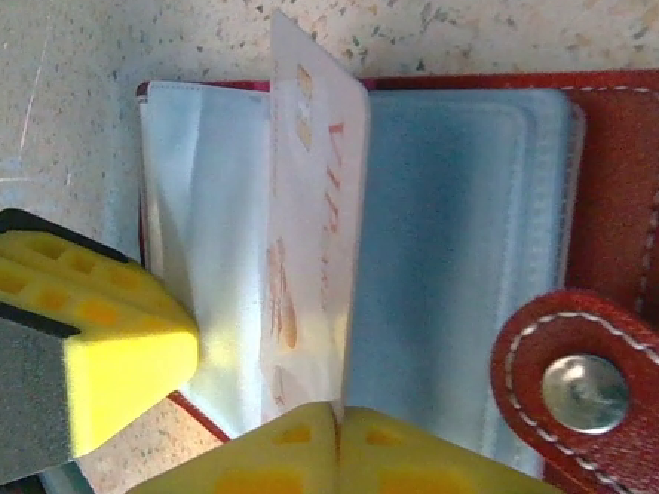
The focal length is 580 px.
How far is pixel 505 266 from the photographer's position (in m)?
0.094

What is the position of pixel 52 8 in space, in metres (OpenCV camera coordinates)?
(-0.127, -0.109, 0.260)

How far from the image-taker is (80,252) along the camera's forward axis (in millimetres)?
174

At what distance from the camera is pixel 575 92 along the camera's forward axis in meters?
0.085

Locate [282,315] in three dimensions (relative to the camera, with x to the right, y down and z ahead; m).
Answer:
(-0.010, 0.014, 0.122)

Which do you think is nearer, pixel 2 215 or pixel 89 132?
pixel 2 215

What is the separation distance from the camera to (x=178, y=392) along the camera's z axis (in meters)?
0.188

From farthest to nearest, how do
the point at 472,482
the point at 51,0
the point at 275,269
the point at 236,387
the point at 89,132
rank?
the point at 51,0 > the point at 89,132 > the point at 236,387 > the point at 275,269 > the point at 472,482

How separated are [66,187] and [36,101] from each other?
2.28 inches

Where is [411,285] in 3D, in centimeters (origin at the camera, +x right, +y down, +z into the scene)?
(1.5, 0.7, 10.9)

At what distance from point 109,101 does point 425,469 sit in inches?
7.71

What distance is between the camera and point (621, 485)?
0.076 meters

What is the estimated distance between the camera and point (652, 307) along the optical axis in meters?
0.080

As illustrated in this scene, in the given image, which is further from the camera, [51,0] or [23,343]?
[51,0]

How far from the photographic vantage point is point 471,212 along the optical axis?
0.319ft

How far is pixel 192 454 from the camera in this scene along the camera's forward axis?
0.197 m

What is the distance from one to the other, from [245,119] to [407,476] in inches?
3.53

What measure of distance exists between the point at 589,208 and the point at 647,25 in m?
0.027

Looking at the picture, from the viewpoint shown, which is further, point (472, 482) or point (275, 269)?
point (275, 269)

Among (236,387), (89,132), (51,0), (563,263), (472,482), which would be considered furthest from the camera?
(51,0)

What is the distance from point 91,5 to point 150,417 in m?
0.162

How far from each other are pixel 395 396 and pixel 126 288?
0.301ft

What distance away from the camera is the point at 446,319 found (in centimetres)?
10.4
